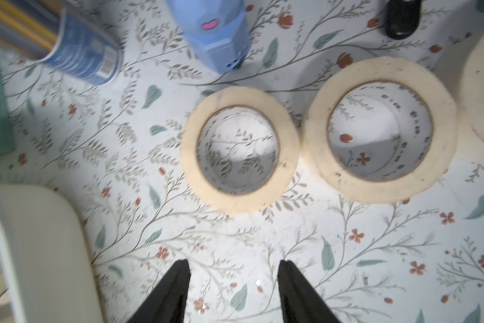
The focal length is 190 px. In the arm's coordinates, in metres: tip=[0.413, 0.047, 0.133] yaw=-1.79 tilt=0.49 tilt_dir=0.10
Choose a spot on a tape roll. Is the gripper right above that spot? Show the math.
Tape roll: pixel (240, 138)
Going straight down, the gripper lands at: (253, 211)
Gap right in the picture ≈ -0.015 m
Gap up in the picture ≈ 0.079 m
Picture right, in the arm's axes = (cos(yaw), sin(yaw)) = (cos(-1.79), sin(-1.79)) = (-0.217, -0.976)
Picture up, in the arm's axes = (-sin(yaw), cos(yaw)) = (0.976, -0.217)
Move = gap right * picture right + gap up * picture up = -0.015 * (-0.217, -0.976) + 0.079 * (0.976, -0.217) = (0.080, -0.003) m
Goal = tip + move = (0.413, 0.047) + (0.080, -0.003) = (0.493, 0.044) m
Distance to move = sqrt(0.080^2 + (-0.003)^2) = 0.080 m
Lined up (within 0.02 m)? 0.080 >= 0.02, so no
